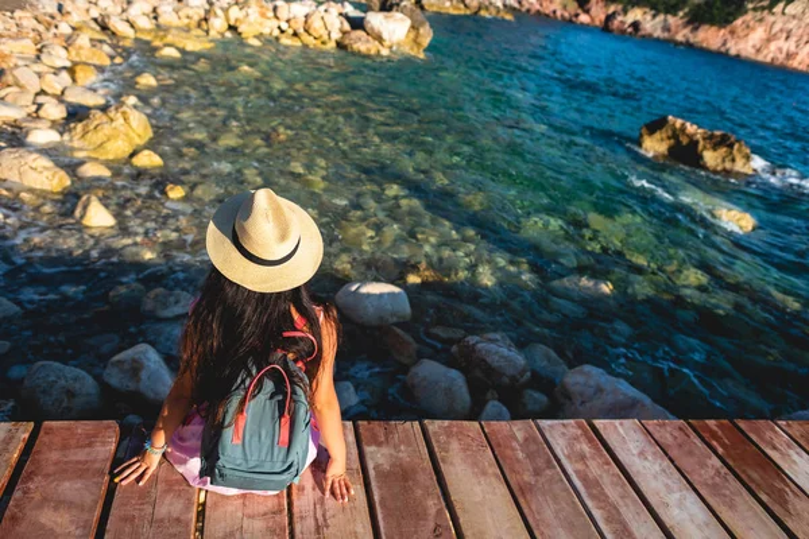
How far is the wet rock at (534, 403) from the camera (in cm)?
475.4
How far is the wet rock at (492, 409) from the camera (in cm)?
442.2
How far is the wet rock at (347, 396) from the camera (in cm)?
453.9
